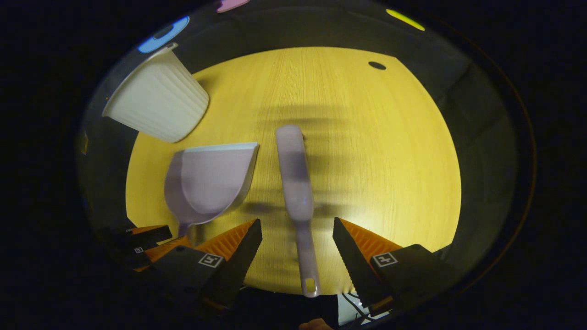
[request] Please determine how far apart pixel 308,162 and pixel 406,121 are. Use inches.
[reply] 8.2
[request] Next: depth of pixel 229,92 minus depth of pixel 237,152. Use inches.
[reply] 1.8
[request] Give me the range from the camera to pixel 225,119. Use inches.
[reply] 9.7
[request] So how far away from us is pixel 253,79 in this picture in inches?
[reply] 10.6
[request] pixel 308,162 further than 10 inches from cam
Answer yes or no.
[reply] No.
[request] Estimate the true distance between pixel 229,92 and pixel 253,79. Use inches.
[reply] 2.6
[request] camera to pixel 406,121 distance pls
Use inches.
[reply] 7.8
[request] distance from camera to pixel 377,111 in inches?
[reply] 8.3
